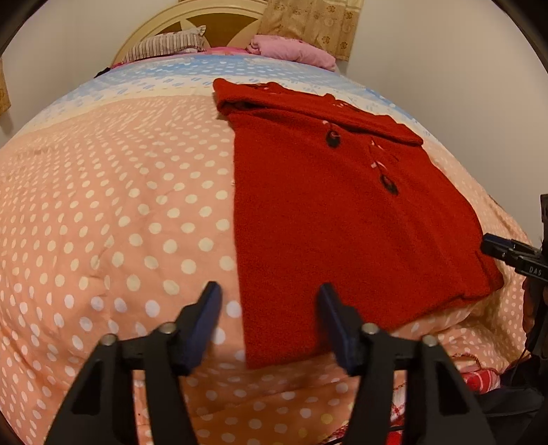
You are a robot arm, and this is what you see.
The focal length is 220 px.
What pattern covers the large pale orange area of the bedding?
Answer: White polka dots
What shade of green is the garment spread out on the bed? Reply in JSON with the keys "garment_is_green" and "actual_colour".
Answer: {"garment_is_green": false, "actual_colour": "red"}
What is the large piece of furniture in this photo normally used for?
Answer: It is normally used for sleeping or resting on.
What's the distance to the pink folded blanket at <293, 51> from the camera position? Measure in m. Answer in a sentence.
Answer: It's roughly 1.033 metres from the lens.
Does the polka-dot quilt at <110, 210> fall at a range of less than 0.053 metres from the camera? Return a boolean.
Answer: False
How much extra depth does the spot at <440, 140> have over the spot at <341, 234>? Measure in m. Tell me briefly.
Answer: Looks like 1.078 metres.
